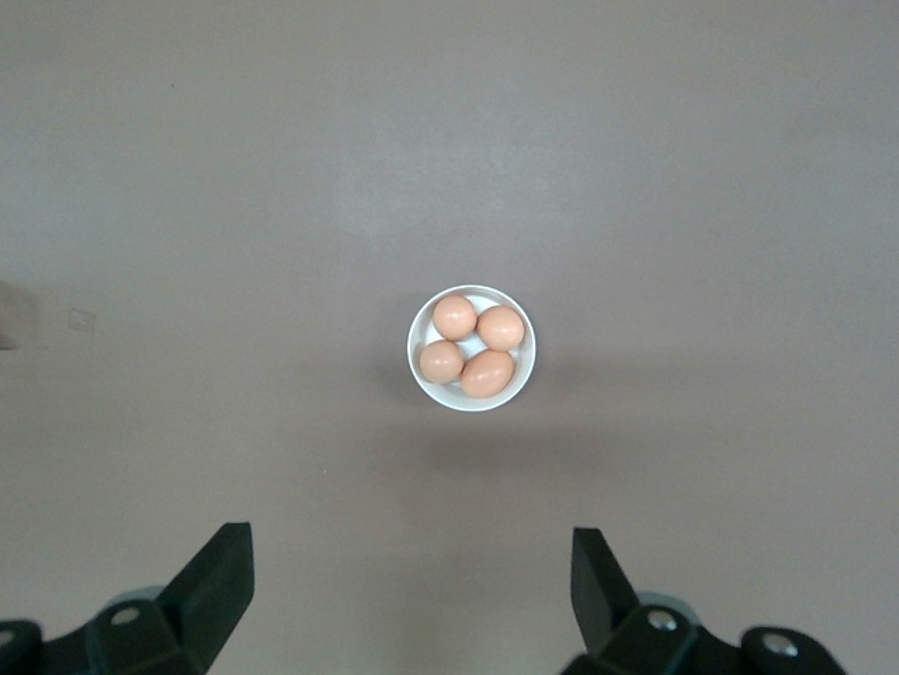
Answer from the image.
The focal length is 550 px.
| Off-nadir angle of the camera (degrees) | 8 degrees |
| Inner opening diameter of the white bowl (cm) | 11.0 cm |
